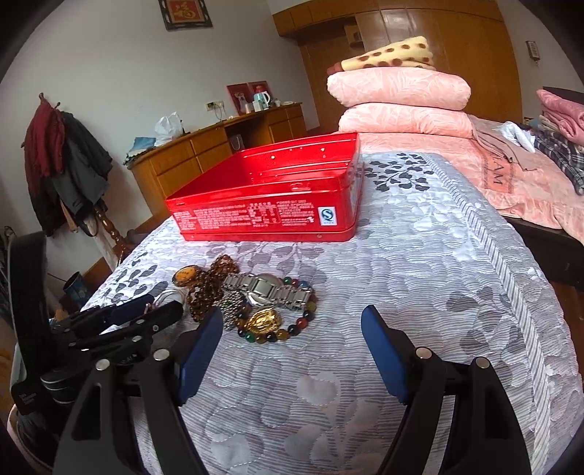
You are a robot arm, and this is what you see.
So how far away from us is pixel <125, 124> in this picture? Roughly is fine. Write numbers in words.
one hundred thirty centimetres
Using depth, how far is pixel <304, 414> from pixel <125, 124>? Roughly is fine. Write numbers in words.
two hundred twenty centimetres
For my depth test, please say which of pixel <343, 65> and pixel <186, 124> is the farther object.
pixel <186, 124>
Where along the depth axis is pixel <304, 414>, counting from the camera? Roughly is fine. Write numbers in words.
ten centimetres
